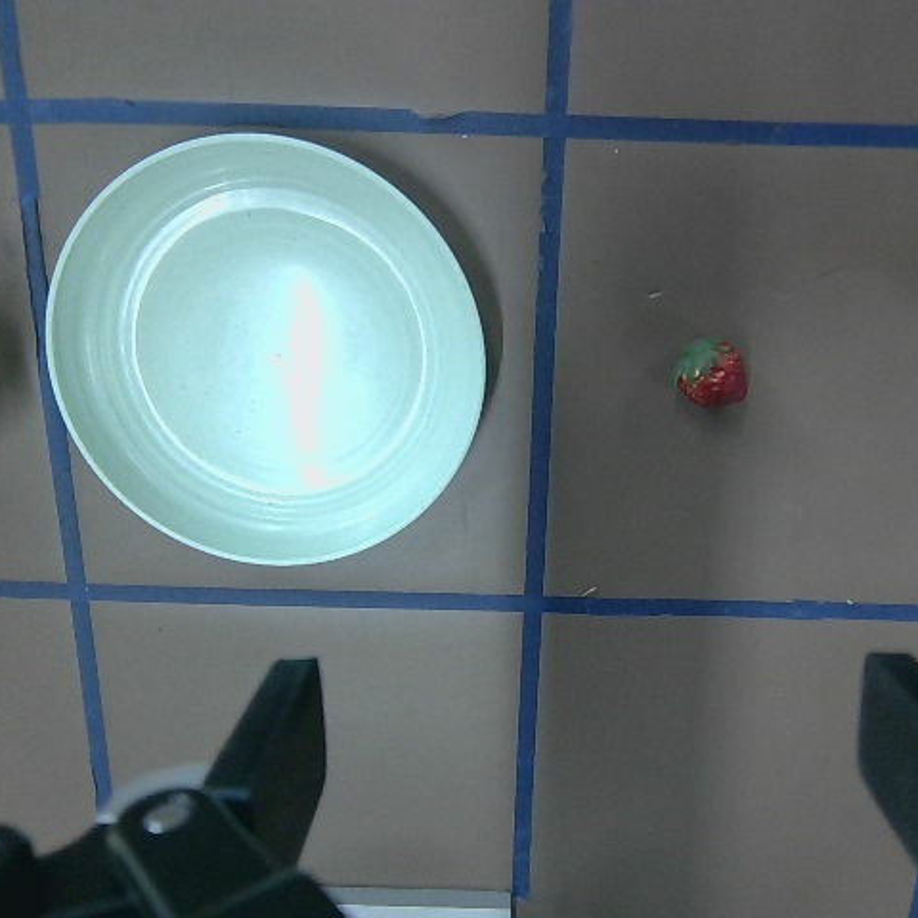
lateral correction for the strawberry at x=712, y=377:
Right.
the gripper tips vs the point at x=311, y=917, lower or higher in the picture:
Higher.
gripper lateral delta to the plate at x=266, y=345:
14.1 cm to the left.
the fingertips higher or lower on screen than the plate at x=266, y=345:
Lower.
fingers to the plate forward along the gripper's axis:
27.5 cm.
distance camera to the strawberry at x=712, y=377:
40.9 cm.
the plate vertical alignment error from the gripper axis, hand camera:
3.5 cm up.
